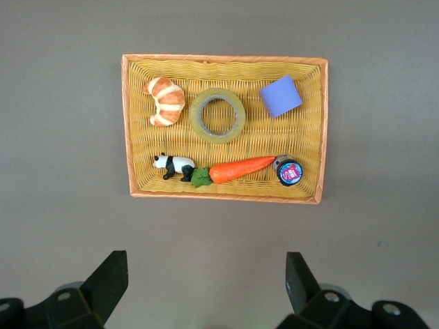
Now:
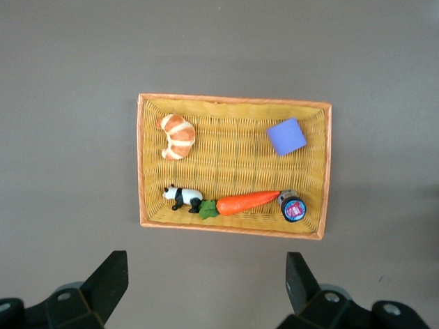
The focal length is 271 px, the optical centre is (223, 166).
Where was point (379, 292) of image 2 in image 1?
[377, 257]
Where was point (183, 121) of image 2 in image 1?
[171, 84]
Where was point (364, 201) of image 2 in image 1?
[362, 164]
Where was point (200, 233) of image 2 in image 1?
[193, 203]
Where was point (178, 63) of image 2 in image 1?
[163, 22]
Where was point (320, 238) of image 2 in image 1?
[317, 202]
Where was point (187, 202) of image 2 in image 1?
[179, 170]
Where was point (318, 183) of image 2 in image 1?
[314, 146]
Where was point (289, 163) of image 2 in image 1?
[284, 127]
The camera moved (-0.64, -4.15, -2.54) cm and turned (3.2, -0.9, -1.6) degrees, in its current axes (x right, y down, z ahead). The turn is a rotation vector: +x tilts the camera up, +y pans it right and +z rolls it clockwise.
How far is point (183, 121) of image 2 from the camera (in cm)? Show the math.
In image 1: (171, 84)
Lens distortion: small
Corrected for the turn = (171, 84) rotated by (-3.2, 0.9, 1.6) degrees = (178, 99)
Parallax in y = 99 - 121 = -22 px
Pixels from centre = 99 - 166 = -67 px
Depth = (focal length * move down - pixels from centre * move ahead) / parallax = (271 * (-4.15) - (-67) * (-2.54)) / (-22) = (-1124.65 - 170.18) / (-22) = -1294.83 / (-22) = 58.9 cm
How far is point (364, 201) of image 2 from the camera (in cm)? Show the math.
In image 1: (362, 164)
Lens distortion: small
Corrected for the turn = (362, 164) rotated by (-3.2, 0.9, 1.6) degrees = (367, 183)
Parallax in y = 183 - 201 = -18 px
Pixels from centre = 183 - 166 = 17 px
Depth = (focal length * move down - pixels from centre * move ahead) / parallax = (271 * (-4.15) - 17 * (-2.54)) / (-18) = (-1124.65 - (-43.18)) / (-18) = -1081.47 / (-18) = 60.1 cm
